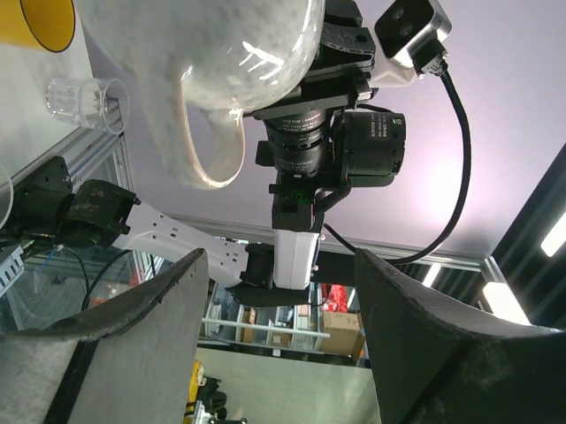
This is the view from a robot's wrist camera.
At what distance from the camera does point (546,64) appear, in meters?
0.60 meters
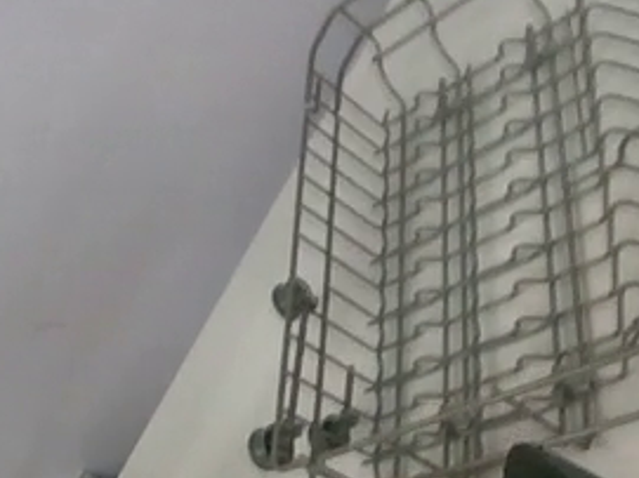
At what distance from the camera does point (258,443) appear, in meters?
0.59 meters
